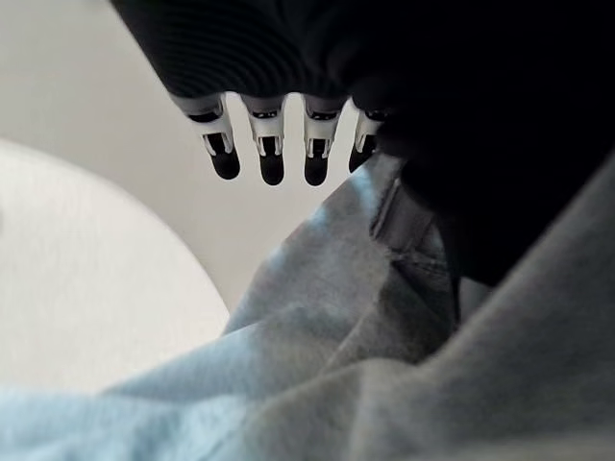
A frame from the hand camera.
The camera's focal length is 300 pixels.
Input: What's the camera-distance offset of the spot at <400, 237> beyond the spot at <385, 137>? Reply in plain English.
Output: by 2.5 cm
Input: Guess how far the spot at <380, 319> is from the lens. Reply in plain English.
Output: I'd estimate 7.9 cm.
Input: In the actual world, the spot at <142, 377> is how far from the spot at <385, 137>? Reply in plain English.
Output: Around 10.0 cm.
Input: Could you figure out which of the spot at <237, 89> and the spot at <218, 105> is farther away? Reply in plain English.
Output: The spot at <218, 105> is further.
